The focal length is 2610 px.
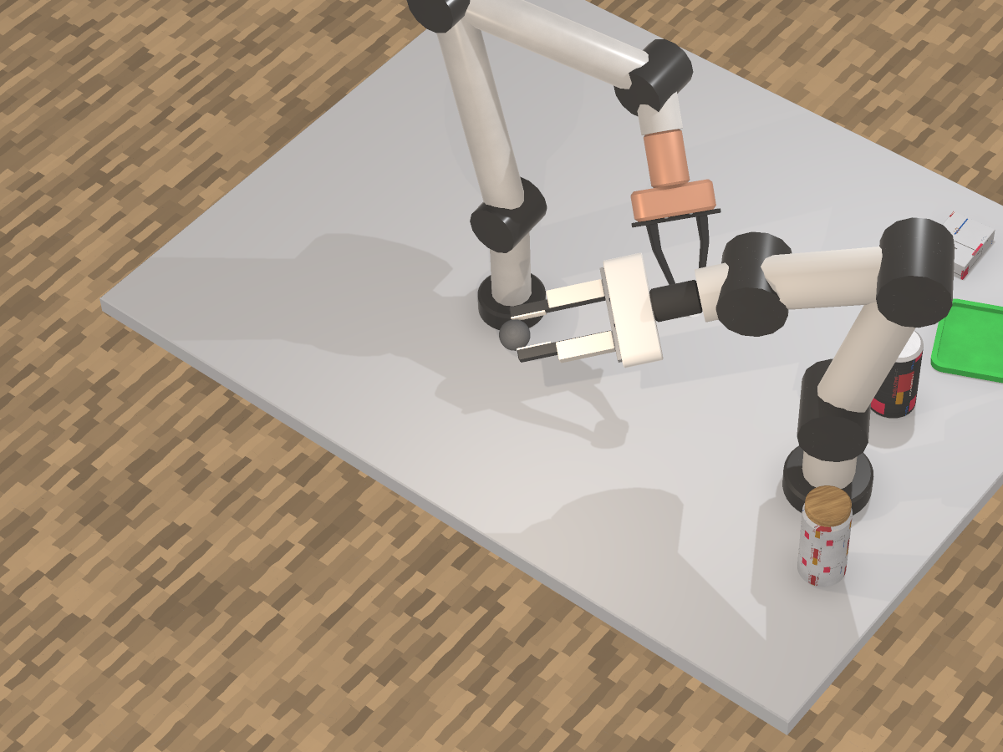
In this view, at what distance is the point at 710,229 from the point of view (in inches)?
148.04

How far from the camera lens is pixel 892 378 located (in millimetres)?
3447

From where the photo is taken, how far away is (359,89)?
3.98 m

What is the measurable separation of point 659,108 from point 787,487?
1.708 ft

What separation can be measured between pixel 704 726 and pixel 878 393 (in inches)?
32.40

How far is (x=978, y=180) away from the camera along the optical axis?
16.004 feet

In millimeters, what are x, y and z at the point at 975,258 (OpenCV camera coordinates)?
(670, -166, 3687)

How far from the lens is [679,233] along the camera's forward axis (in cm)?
375.6

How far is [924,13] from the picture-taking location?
5.20 meters

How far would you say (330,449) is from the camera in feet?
11.59

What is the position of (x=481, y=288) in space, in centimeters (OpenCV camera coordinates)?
(-2.7, -12.2, 364.7)

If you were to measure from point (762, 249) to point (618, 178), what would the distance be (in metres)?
0.62

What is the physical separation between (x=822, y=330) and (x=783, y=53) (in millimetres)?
1615

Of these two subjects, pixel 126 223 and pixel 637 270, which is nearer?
pixel 637 270

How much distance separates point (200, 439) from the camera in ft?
14.80

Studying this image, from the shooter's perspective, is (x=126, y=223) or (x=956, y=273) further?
(x=126, y=223)

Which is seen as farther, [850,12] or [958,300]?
[850,12]
